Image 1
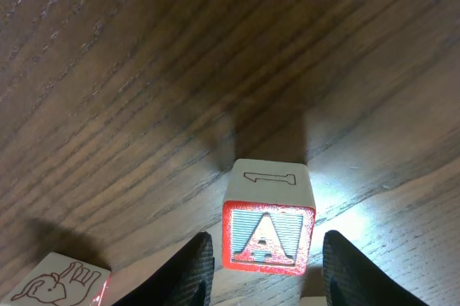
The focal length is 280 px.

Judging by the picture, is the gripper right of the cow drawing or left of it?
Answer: right
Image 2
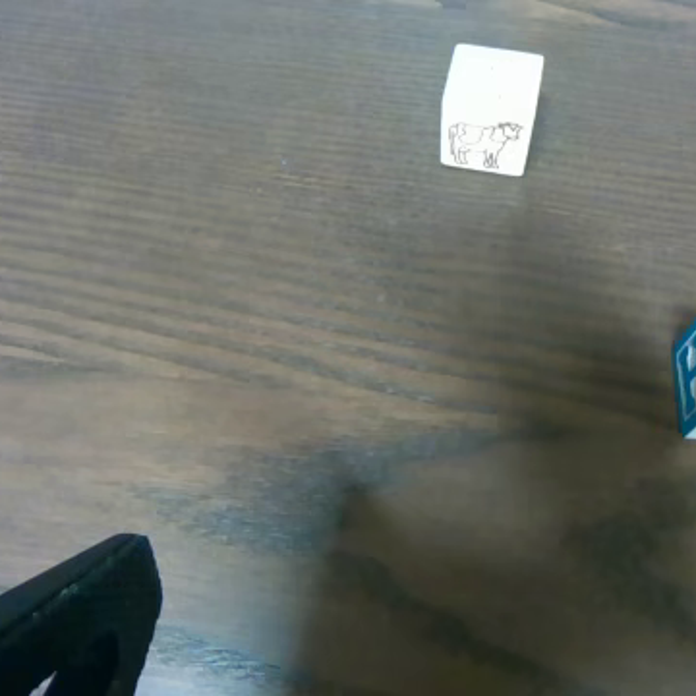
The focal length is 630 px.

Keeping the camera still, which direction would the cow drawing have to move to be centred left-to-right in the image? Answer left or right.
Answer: left
